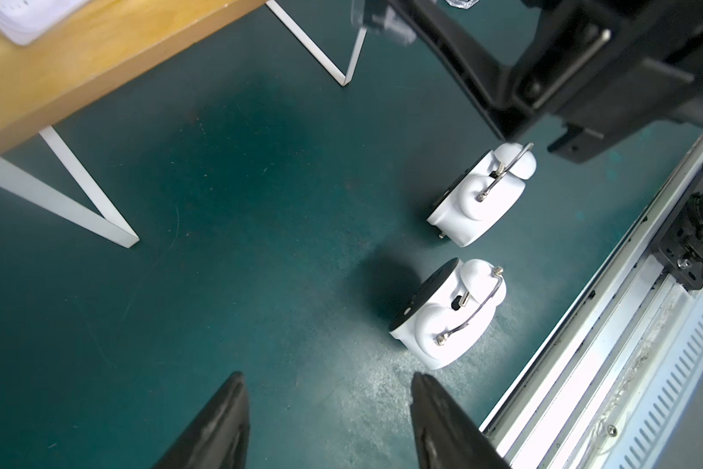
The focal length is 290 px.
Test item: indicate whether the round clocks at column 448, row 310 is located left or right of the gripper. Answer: right
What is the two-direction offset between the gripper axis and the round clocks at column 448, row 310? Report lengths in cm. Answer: right 8.3; down 5.7
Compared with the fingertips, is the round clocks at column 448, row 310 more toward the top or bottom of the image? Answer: top
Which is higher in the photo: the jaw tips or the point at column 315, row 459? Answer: the jaw tips
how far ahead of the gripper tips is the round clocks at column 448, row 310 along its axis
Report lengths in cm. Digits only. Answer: 9.9
